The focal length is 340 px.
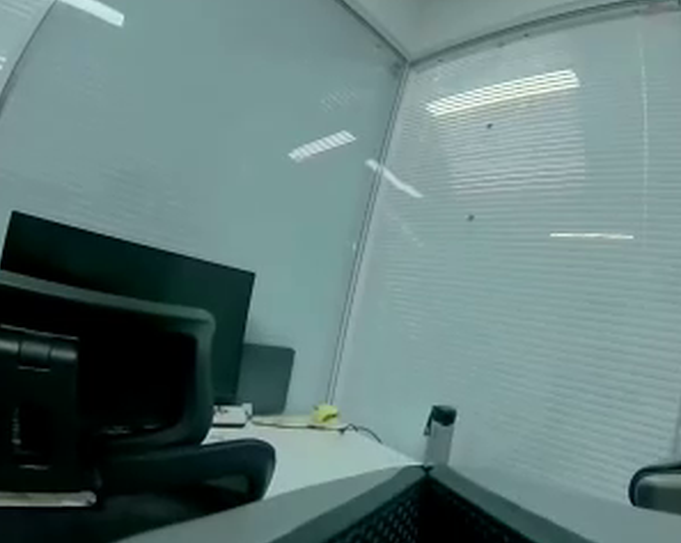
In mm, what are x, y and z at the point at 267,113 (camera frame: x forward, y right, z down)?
(1161, -262, -533)

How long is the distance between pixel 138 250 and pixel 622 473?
1.261 m

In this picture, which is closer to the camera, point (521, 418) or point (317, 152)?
point (521, 418)

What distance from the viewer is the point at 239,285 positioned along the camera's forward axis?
3.247 ft

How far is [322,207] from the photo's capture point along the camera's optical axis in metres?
1.326

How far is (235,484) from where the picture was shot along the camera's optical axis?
0.378 meters

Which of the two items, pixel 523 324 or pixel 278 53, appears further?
pixel 278 53

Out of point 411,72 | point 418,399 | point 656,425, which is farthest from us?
point 411,72

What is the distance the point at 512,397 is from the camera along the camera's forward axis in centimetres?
82.4

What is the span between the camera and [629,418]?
58.1 cm

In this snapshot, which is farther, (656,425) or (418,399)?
(418,399)

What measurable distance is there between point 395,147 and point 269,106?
1.845 ft

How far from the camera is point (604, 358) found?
2.179 ft

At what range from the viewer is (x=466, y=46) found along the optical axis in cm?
129.3

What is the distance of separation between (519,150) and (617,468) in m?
0.979

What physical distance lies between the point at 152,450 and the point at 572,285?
925 millimetres

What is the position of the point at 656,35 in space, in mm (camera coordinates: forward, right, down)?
(687, 932, -793)

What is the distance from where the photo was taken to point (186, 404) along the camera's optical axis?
13.96 inches

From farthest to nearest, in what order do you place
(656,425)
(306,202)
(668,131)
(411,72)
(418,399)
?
1. (411,72)
2. (306,202)
3. (418,399)
4. (668,131)
5. (656,425)

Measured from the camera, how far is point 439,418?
33.99 inches

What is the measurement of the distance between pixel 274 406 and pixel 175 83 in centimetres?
105.6

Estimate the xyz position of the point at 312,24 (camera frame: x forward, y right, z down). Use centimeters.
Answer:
(123.4, -14.8, -95.9)

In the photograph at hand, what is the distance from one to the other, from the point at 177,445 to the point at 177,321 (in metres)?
0.130
